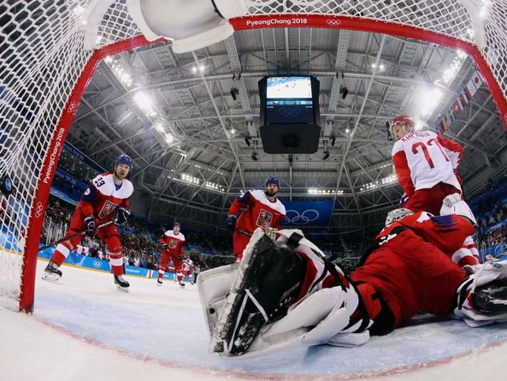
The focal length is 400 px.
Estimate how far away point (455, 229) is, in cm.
171.9
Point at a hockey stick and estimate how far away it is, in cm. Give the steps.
Pixel: (72, 236)
Opposite edges: (38, 249), (113, 221)
Apparent size = √((113 - 38)² + (249 - 221)²) = 80 px
Physical size ≈ 70.6 cm
Depth = focal length · physical size / apparent size = 400 · 70.6 / 80 = 353.0 cm
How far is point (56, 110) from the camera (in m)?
1.801
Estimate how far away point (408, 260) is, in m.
1.554
